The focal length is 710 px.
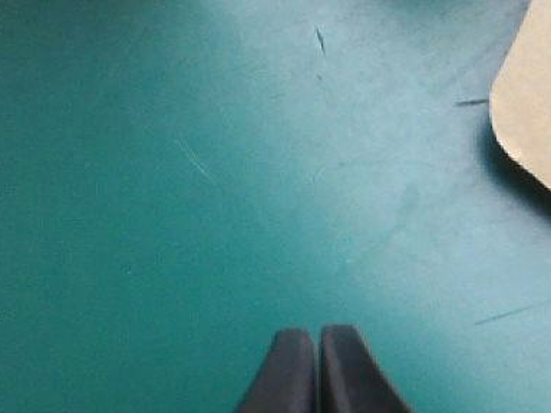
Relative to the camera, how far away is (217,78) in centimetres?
22.4

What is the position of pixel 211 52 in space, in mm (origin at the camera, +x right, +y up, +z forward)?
(-20, 49, 226)

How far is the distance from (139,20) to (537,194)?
136mm

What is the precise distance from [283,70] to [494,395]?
11.3 cm

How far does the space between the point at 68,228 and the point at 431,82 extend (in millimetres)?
120

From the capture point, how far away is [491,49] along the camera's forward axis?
20.8cm

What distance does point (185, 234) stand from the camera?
21.6cm

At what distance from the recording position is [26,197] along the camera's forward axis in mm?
229

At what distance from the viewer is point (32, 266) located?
0.736 ft

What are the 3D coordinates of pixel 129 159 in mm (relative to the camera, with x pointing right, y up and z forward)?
(-45, 15, 224)

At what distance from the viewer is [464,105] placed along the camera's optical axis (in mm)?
207

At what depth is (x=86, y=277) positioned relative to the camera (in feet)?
0.72

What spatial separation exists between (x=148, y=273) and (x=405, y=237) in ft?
0.26

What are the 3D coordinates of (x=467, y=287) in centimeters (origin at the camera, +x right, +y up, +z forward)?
(5.4, -2.3, 19.7)

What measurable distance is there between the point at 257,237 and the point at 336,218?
0.02 meters

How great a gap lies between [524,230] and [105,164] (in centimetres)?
12.8

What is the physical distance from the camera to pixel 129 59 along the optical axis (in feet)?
0.76

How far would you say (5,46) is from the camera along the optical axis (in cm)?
24.1
